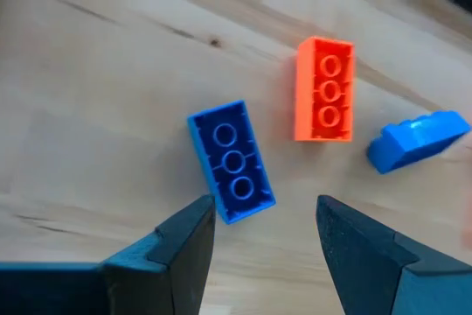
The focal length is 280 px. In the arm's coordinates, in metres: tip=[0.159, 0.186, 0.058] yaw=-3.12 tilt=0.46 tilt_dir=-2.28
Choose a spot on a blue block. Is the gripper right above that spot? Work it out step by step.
Blue block: at (232, 162)
Where the gripper would land: (231, 192)
Offset right in the picture ≈ 0.001 m
Offset up in the picture ≈ 0.018 m
Picture right, in the arm's axes = (cos(yaw), sin(yaw)) = (cos(-3.12), sin(-3.12)) = (-1.000, -0.022)
Picture up, in the arm's axes = (-sin(yaw), cos(yaw)) = (0.022, -1.000)
Move = offset right × picture right + offset up × picture up = 0.001 × (-1.000, -0.022) + 0.018 × (0.022, -1.000) = (-0.001, -0.018) m
Target = tip + move = (0.159, 0.186) + (-0.001, -0.018) = (0.158, 0.168) m
Distance to move = √((-0.001)² + (-0.018)²) = 0.018 m
Lined up (within 0.02 m)? 0.018 < 0.02, so yes
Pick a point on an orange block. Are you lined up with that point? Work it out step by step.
Orange block: at (323, 90)
Where the gripper would land: (231, 192)
Offset right in the picture ≈ 0.059 m
Offset up in the picture ≈ 0.063 m
Picture right, in the arm's axes = (cos(yaw), sin(yaw)) = (cos(-3.12), sin(-3.12)) = (-1.000, -0.022)
Picture up, in the arm's axes = (-sin(yaw), cos(yaw)) = (0.022, -1.000)
Move = offset right × picture right + offset up × picture up = 0.059 × (-1.000, -0.022) + 0.063 × (0.022, -1.000) = (-0.058, -0.064) m
Target = tip + move = (0.159, 0.186) + (-0.058, -0.064) = (0.101, 0.122) m
Distance to move = √((-0.058)² + (-0.064)²) = 0.086 m
Lined up (within 0.02 m)? 0.086 ≥ 0.02, so no
